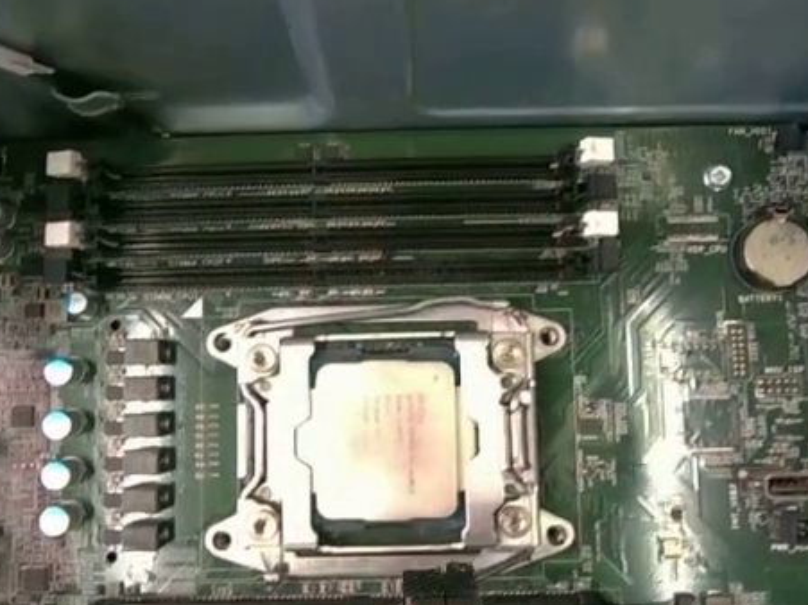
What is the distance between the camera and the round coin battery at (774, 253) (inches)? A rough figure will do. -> Roughly 8 inches from the viewpoint.
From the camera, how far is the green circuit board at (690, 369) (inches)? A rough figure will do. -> 8 inches.
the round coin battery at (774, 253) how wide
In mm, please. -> Close to 23 millimeters.
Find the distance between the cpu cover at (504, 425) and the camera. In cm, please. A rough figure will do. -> Close to 20 centimeters.
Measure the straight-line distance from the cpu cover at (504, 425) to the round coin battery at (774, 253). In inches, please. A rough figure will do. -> Around 4 inches, point to point.
